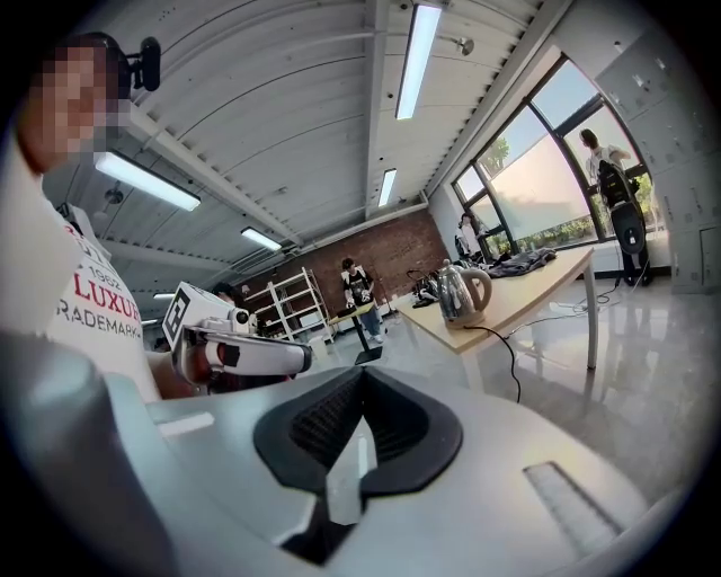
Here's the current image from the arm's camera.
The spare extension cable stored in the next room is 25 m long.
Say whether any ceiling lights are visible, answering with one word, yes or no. Yes
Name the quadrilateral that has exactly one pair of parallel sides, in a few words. A trapezoid (or trapezium)
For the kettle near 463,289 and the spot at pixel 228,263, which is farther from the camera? the spot at pixel 228,263
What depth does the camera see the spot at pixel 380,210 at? roughly 4.40 metres
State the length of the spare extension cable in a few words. 25 m
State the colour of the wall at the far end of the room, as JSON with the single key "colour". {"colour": "reddish brown"}
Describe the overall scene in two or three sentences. A wide-angle view shows an indoor room with a pale ceiling, strip lights, large windows and a shiny floor. A person in a printed shirt stands close by on the left holding a device, and other people are farther back. A wooden table holds some items, and a gripper fills the foreground.
